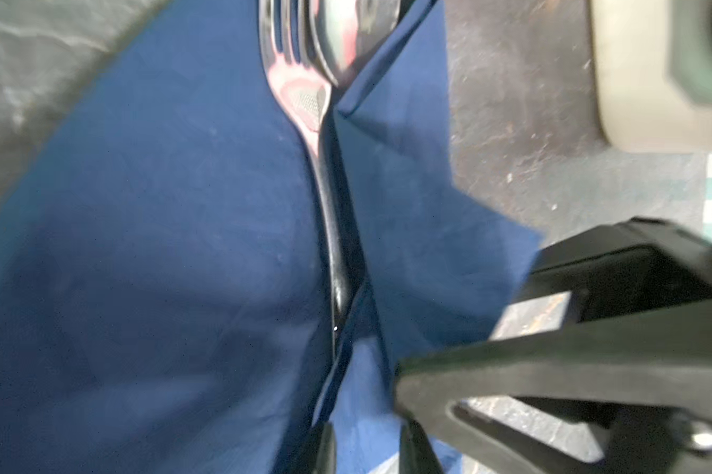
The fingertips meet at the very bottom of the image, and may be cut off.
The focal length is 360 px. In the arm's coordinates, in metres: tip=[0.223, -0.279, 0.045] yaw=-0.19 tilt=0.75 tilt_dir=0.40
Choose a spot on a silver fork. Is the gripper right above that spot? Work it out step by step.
Silver fork: pixel (286, 43)
Going straight down, the gripper lands at: (306, 398)
Error right in the image ~ -0.004 m
Error up in the image ~ 0.106 m
Image right, in the arm's axes = (cos(yaw), sin(yaw)) = (cos(-0.19), sin(-0.19)) = (0.982, -0.189)
Image up, in the arm's axes = (-sin(yaw), cos(yaw)) = (0.189, 0.982)
Move = error right * image right + error up * image up = -0.004 * (0.982, -0.189) + 0.106 * (0.189, 0.982) = (0.016, 0.105) m
New position = tip + move = (0.223, -0.279) + (0.016, 0.105) = (0.239, -0.174) m
Distance to move = sqrt(0.016**2 + 0.105**2) = 0.106 m
Lined up (within 0.02 m)? 0.106 >= 0.02, so no
